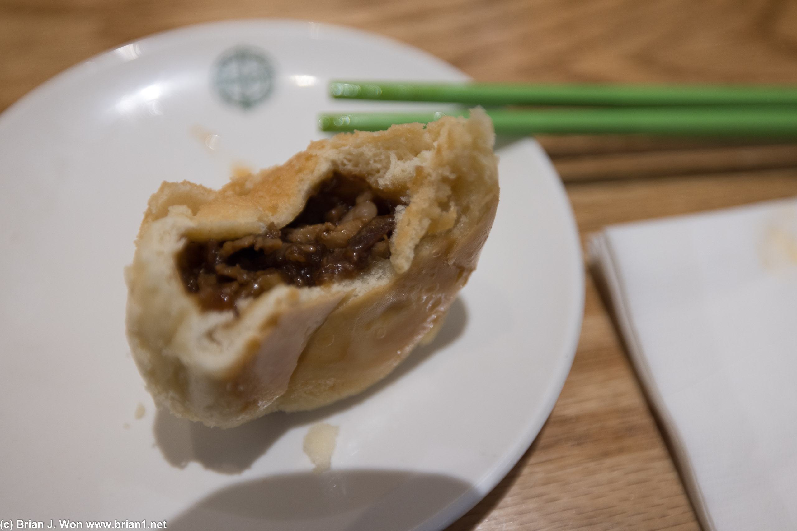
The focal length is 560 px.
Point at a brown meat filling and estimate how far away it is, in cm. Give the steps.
Pixel: (293, 247)
Edge pixels: (186, 287), (393, 210)
Size in the image = sqrt((393 - 186)^2 + (287 - 210)^2) = 221 px
Actual size ≈ 4.0 cm
Distance = focal length * actual size / size in the image = 560 * 4.0 / 221 = 10.1 cm
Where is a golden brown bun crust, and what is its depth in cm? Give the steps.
Pixel: (327, 316)
Edge pixels: (142, 373), (496, 166)
Size in the image = sqrt((496 - 142)^2 + (373 - 166)^2) = 410 px
Actual size ≈ 7.3 cm
Distance = focal length * actual size / size in the image = 560 * 7.3 / 410 = 10.0 cm
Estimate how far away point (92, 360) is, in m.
0.120
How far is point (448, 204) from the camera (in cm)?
10.2
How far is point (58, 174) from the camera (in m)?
0.139
